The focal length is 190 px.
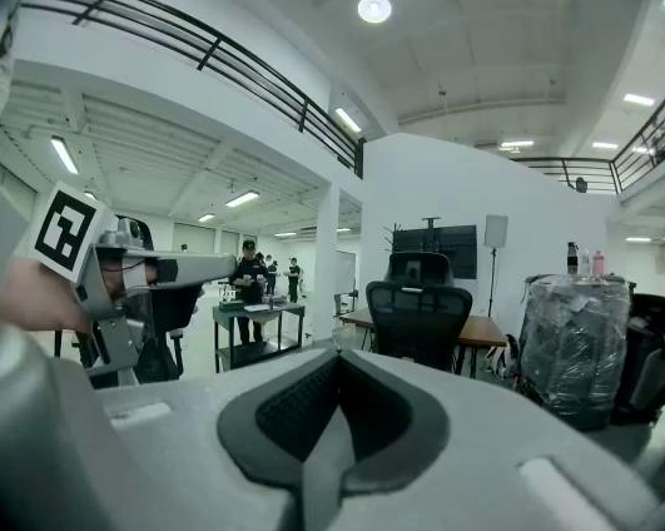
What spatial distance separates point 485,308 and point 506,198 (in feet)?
4.970

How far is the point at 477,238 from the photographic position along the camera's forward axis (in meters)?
2.096

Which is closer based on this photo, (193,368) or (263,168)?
(193,368)

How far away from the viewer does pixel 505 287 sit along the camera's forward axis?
1.803m

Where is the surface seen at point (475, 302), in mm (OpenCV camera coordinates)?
(1770, 488, 2000)

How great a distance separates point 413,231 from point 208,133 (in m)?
2.718

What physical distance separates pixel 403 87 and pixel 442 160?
3.466 m

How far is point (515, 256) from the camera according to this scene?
175.2 cm

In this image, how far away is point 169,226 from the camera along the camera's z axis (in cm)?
455.5

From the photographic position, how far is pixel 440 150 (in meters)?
2.414

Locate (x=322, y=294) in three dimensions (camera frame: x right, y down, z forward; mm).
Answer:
(-143, 420, 2674)

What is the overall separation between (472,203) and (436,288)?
2.271m

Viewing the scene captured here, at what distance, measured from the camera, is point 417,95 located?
384.6 cm

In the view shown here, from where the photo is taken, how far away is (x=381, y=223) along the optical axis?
299.5cm

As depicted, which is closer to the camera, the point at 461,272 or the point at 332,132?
the point at 461,272

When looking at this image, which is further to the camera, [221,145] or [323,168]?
[323,168]

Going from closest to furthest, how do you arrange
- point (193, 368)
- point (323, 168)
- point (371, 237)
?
point (193, 368) < point (323, 168) < point (371, 237)

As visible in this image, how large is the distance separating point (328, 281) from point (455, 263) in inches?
65.80

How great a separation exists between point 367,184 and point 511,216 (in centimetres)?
233.3

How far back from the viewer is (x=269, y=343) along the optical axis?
2215 mm

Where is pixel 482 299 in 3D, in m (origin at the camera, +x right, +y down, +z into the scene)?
(1.845, 0.455, 1.945)

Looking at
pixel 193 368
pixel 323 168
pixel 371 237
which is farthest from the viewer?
pixel 371 237

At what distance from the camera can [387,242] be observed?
9.548 feet
